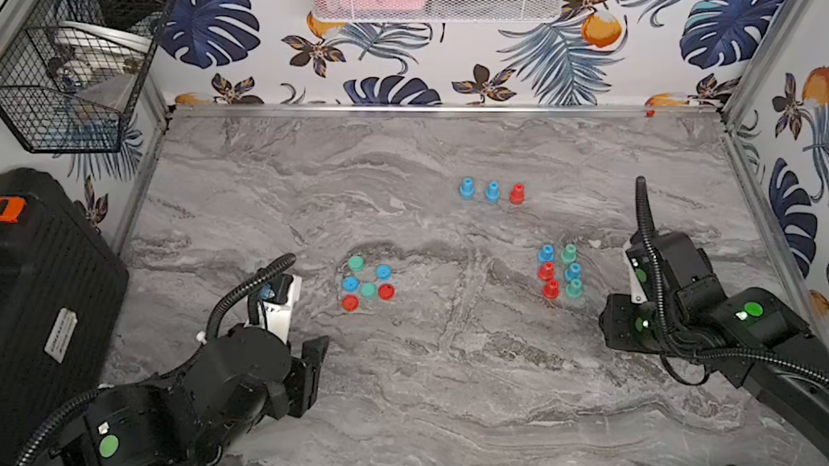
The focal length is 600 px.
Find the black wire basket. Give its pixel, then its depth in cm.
(68, 64), 84.4 cm
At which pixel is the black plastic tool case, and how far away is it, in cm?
(35, 299), 74.2 cm
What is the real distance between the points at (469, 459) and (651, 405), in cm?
27.8
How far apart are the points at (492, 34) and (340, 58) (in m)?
0.303
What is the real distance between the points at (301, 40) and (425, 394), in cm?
68.8
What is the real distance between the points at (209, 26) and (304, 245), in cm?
45.6
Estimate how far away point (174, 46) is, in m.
1.164
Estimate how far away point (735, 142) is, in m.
1.252
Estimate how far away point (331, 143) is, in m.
1.202
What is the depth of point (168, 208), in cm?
109.3
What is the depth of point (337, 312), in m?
0.962
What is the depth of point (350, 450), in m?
0.833
